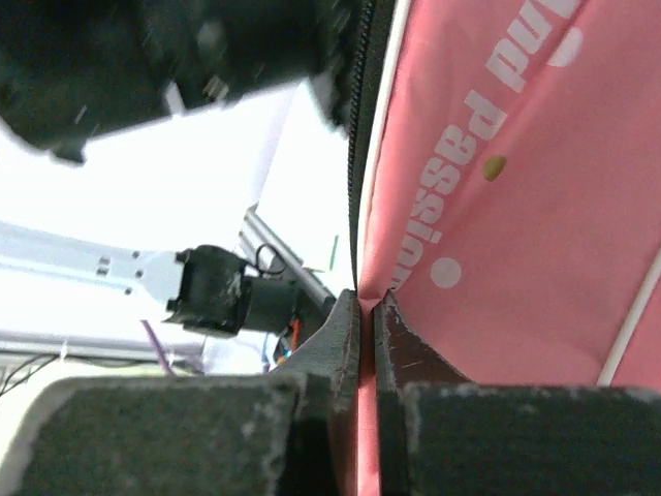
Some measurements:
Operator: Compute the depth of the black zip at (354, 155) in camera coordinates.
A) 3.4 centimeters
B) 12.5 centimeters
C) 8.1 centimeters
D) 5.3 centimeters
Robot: B
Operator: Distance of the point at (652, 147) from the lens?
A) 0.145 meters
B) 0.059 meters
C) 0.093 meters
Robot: A
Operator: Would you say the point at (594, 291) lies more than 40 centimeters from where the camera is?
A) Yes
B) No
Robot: B
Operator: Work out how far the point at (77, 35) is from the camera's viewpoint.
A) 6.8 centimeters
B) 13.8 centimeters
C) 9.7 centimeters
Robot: B
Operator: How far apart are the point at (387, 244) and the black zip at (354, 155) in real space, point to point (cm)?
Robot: 2.7 centimeters
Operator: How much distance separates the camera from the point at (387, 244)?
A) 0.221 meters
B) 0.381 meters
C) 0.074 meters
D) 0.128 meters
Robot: D
